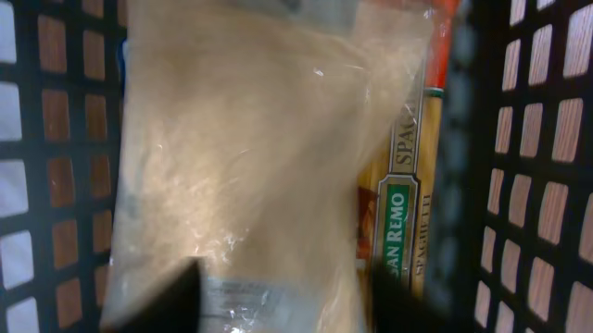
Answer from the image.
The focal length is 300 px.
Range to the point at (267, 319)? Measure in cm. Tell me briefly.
The point at (267, 319) is at a depth of 18.9 cm.
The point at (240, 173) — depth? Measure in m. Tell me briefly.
Relative to the camera, the point at (240, 173) sits at a depth of 0.195 m.
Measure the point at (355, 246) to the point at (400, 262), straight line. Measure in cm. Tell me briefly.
The point at (355, 246) and the point at (400, 262) are 3.0 cm apart.
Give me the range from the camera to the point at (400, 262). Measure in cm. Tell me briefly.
Measured from the camera, the point at (400, 262) is 19.2 cm away.
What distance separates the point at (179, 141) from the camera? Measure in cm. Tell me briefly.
The point at (179, 141) lies at roughly 19.7 cm from the camera.
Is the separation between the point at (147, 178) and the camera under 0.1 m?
No.
